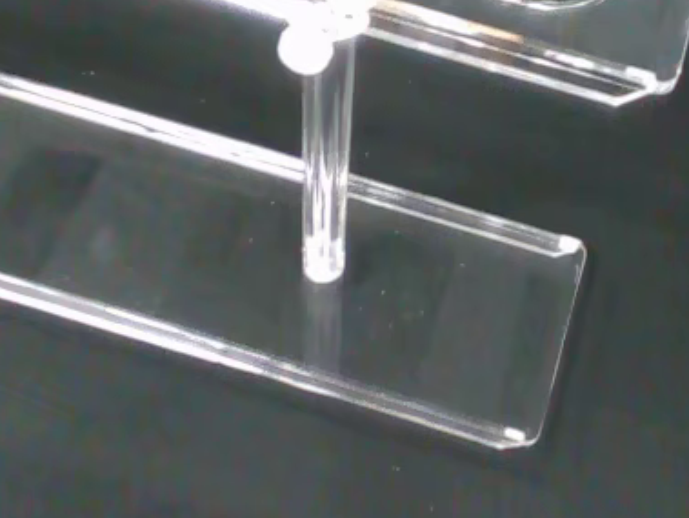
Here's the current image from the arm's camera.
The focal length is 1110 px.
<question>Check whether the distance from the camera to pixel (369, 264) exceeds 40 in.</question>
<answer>No</answer>
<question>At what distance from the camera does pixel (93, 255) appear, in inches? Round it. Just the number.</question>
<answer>17</answer>
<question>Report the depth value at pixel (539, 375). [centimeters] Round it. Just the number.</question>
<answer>42</answer>
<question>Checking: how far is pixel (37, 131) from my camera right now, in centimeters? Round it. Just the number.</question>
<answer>48</answer>
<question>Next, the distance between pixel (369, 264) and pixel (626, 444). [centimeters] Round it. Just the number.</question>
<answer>12</answer>
